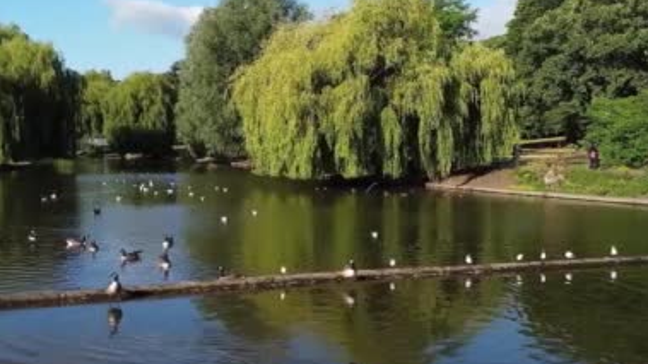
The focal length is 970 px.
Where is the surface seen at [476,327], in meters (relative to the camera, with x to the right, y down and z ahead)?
(2.80, 2.67, 17.86)

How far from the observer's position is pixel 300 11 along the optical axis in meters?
68.6

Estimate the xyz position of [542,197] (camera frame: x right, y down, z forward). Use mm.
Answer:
(10133, 710, 44841)

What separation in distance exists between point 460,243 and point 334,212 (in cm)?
947

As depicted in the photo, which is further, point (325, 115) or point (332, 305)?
point (325, 115)

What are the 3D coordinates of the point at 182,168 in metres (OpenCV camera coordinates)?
(-10.38, -1.00, 70.83)

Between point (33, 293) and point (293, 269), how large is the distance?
22.8 feet

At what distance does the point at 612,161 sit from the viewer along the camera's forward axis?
48.0 m

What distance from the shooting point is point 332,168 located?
4900 centimetres

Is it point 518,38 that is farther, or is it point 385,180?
point 518,38

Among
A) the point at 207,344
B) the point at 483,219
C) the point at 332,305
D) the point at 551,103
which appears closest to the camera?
the point at 207,344

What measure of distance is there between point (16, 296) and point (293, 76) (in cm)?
3041

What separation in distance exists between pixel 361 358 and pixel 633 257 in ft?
40.5

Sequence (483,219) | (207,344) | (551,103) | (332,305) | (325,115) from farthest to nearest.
(551,103) > (325,115) > (483,219) > (332,305) > (207,344)

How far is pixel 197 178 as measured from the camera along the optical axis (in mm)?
57840

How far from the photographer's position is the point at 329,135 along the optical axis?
47.1 metres

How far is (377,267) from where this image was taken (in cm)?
2411

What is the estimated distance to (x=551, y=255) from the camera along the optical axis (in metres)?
26.3

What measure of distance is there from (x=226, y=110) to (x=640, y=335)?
165 ft

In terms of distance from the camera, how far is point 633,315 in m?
19.0

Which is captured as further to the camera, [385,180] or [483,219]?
[385,180]

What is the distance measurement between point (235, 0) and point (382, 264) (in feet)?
152

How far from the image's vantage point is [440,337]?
55.8ft
